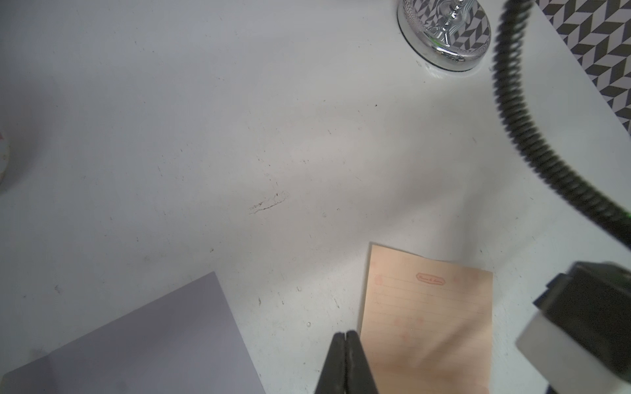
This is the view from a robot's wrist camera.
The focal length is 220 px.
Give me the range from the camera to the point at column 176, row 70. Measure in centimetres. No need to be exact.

Close to 23cm.

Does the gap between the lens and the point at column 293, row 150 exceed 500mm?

No.

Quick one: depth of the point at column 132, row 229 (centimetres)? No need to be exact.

I'd say 19cm.

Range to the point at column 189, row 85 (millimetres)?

231mm from the camera.

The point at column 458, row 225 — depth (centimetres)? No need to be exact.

It's roughly 26cm from the lens.

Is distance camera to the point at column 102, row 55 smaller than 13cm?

No.

